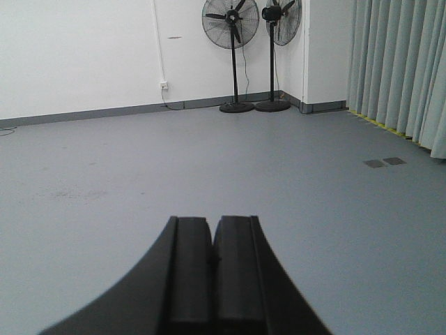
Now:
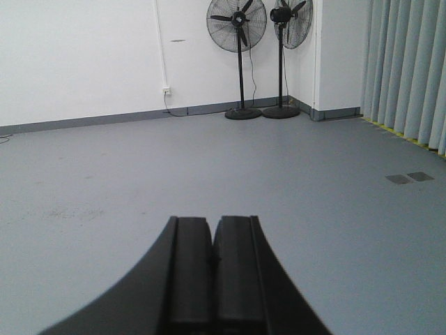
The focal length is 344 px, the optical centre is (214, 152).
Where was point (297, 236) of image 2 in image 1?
[279, 211]
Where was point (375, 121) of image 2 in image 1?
[360, 113]
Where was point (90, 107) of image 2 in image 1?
[91, 101]
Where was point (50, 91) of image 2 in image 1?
[53, 85]
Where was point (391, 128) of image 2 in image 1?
[374, 120]
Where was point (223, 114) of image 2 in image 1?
[218, 107]
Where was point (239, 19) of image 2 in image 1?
[232, 17]
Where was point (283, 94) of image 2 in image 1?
[275, 89]
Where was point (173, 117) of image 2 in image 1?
[171, 111]
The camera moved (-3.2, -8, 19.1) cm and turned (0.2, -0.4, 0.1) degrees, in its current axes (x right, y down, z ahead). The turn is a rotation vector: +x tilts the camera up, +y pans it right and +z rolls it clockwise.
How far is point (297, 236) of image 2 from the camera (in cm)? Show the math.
Match in image 1: (279, 211)
Lens distortion: small
Without the rotation = (279, 211) rotated by (-0.2, 0.4, -0.1) degrees = (282, 212)
Parallax in y = 212 - 236 = -24 px
Pixels from centre = 212 - 152 = 60 px
Depth = (focal length × move down - pixels from centre × move ahead) / parallax = (344 × (-8) - 60 × 19.1) / (-24) = (-2752 - 1146) / (-24) = -3898 / (-24) = 162.4 cm
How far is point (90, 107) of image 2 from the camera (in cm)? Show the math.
Match in image 1: (91, 101)
Lens distortion: small
Without the rotation = (91, 101) rotated by (-0.2, 0.4, -0.1) degrees = (94, 103)
Parallax in x = 94 - 90 = 4 px, too small to triangulate
Depth by eye ≈ 366.5 cm
